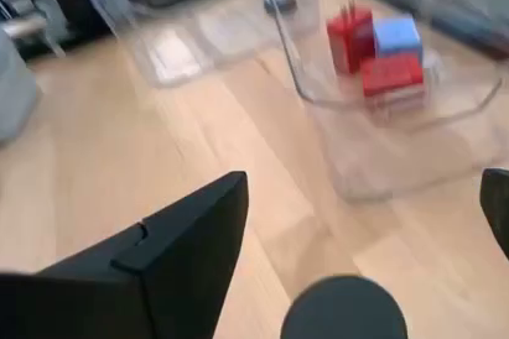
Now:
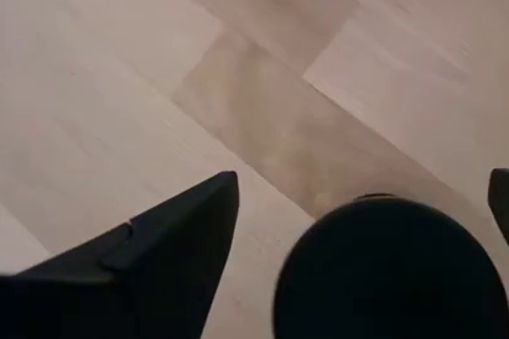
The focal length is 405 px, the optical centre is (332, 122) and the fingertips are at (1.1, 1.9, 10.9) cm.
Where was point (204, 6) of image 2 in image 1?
[306, 196]
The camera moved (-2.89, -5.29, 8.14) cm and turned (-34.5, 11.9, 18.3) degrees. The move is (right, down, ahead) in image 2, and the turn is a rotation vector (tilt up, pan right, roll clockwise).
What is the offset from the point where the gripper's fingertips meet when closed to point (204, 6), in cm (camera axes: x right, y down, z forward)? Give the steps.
In image 1: (306, 196)
Lens distortion: small
With the camera's turn undone = (306, 196) rotated by (34.5, -11.9, -18.3) degrees = (198, -37)
Parallax in y = -37 - 6 = -43 px
Pixels from centre = -37 - 122 = -159 px
Depth = (focal length · move down - pixels from centre · move ahead) / parallax = (405 · (-5.29) - (-159) · 8.14) / (-43) = (-2142.45 - (-1294.26)) / (-43) = -848.19 / (-43) = 19.7 cm
Right of the camera = (x - centre x) · depth / focal length = (204 - 332) · 19.7 / 405 = -6.2 cm
Down from the camera = (y - centre y) · depth / focal length = (6 - 122) · 19.7 / 405 = -5.6 cm
From the fingertips = (right, down, depth) - fingertips = (-6.2, -5.6, 19.7) - (1.1, 1.9, 10.9) = (-7.3, -7.5, 8.8) cm
Would closing now pinch that exact spot? no
